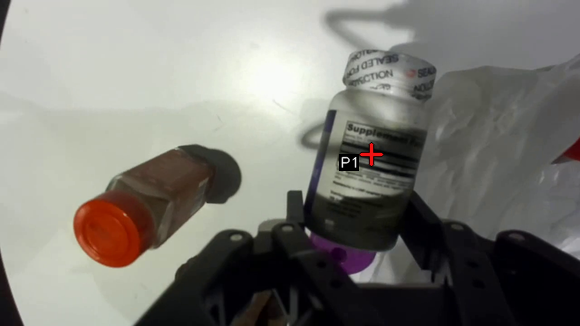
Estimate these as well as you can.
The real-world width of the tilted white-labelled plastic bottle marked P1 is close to 4 centimeters.
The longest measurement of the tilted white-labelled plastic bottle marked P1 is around 8 centimeters.
